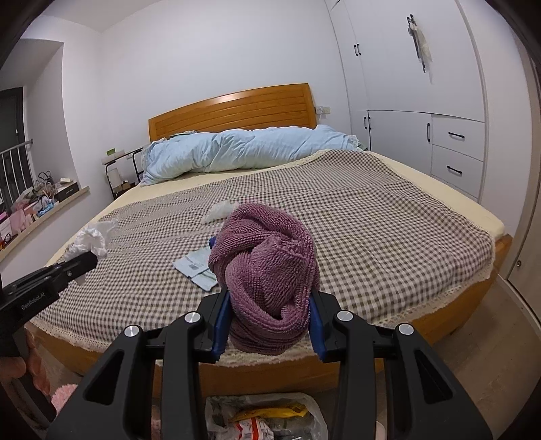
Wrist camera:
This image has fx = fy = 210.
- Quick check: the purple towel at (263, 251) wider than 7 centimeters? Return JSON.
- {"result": false}
